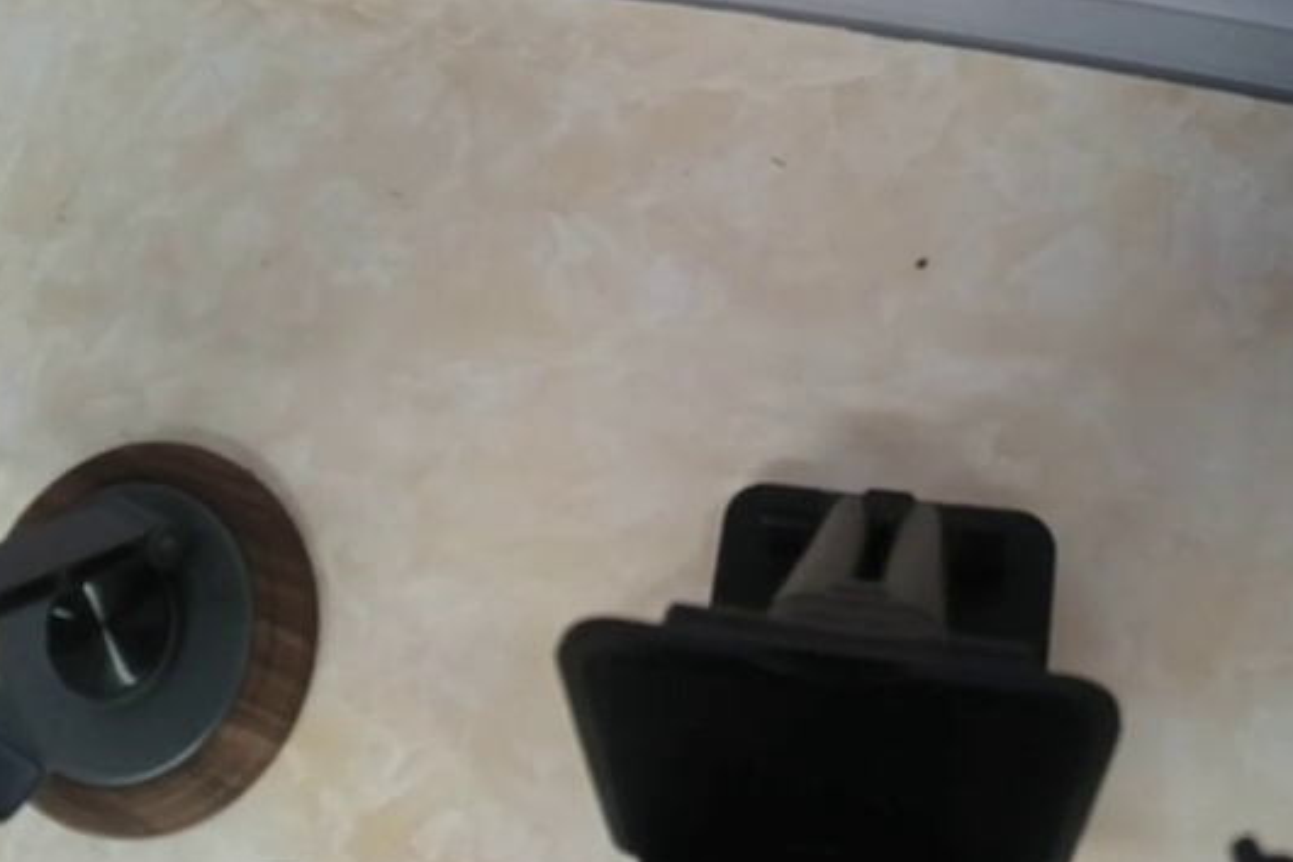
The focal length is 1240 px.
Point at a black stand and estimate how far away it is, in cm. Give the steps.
Position in the image: (860, 714)
Opposite edges: (566, 679), (1067, 679)
Size in the image = 1067 - 566 = 501 px
Real size ~ 6.0 cm
Distance = focal length * real size / size in the image = 1240 * 6.0 / 501 = 14.9 cm
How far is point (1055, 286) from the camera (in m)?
0.283
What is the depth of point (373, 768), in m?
0.254
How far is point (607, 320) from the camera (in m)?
0.292
